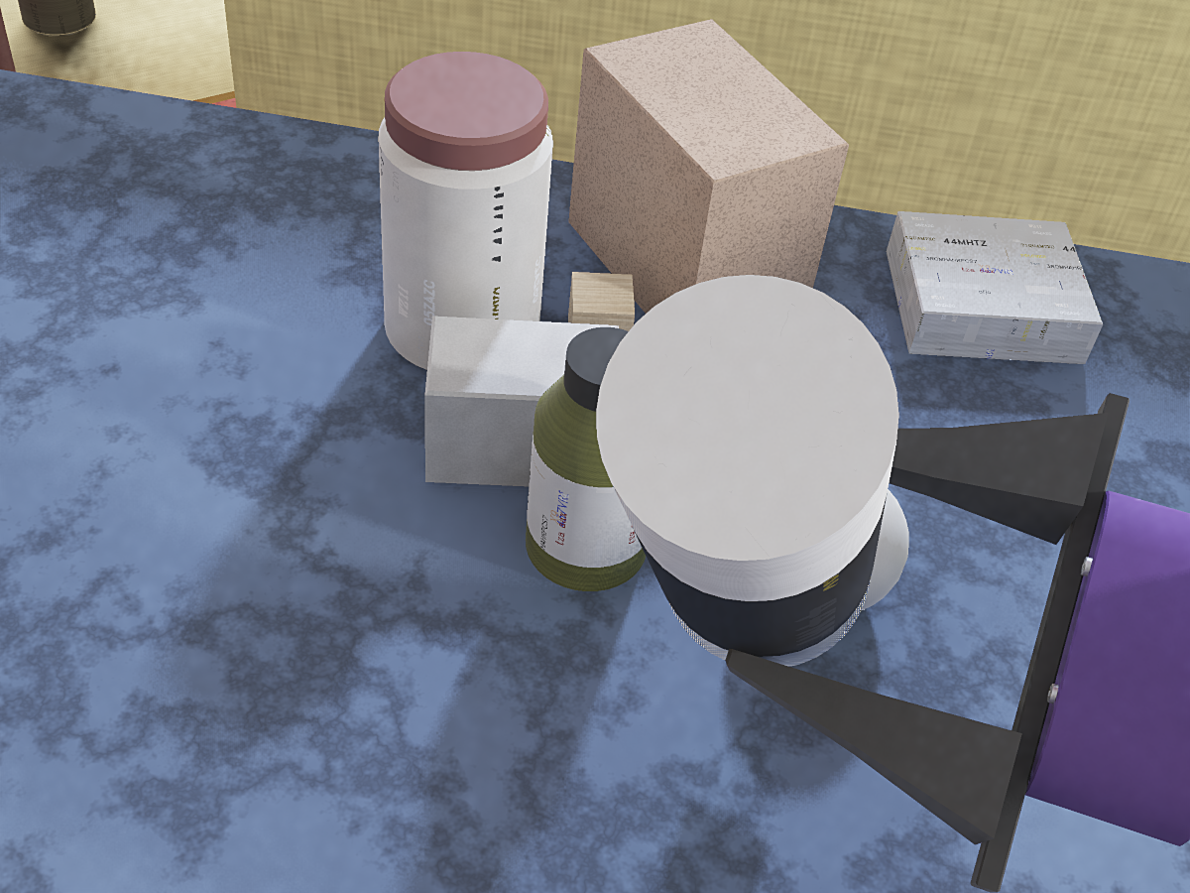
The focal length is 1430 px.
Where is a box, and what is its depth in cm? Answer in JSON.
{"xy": [698, 165], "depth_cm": 58.4}
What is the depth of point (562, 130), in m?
1.154
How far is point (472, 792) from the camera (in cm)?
49.0
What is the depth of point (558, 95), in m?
1.132
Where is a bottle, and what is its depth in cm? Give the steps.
Location: (753, 460)
Edge pixels: (598, 441), (886, 492)
Size in pixels = √((886 − 598)² + (492 − 441)²) = 292 px
Physical size ≈ 5.8 cm
Depth = focal length × physical size / size in pixels = 1430 × 5.8 / 292 = 28.4 cm
